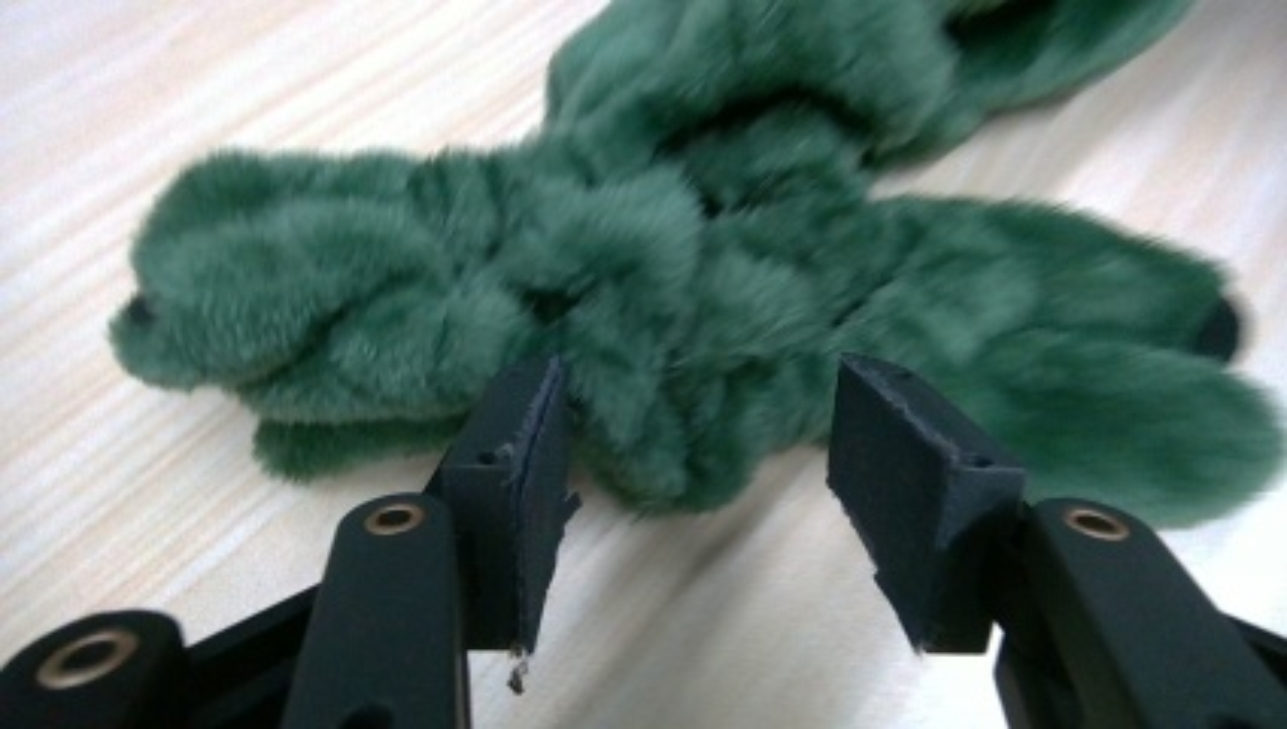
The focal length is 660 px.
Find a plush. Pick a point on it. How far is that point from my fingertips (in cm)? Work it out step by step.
Where the fingertips would meet: at (699, 408), depth ≈ 11.4 cm
Plush: at (669, 244), depth ≈ 11.1 cm
Forward = object depth − fingertip depth = 11.1 − 11.4 = -0.3 cm
Right of the fingertips ≈ -0.5 cm
Down from the fingertips ≈ -2.8 cm
Distance = √(forward² + right² + down²) = √((-0.3)² + (-0.5)² + (-2.8)²) = 2.9 cm
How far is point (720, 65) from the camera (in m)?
0.124
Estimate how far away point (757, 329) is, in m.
0.118
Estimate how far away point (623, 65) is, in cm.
13.1
